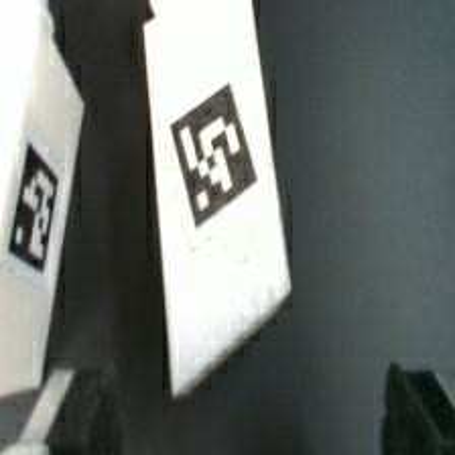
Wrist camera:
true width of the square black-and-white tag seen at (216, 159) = 2 cm
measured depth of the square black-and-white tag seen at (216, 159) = 9 cm
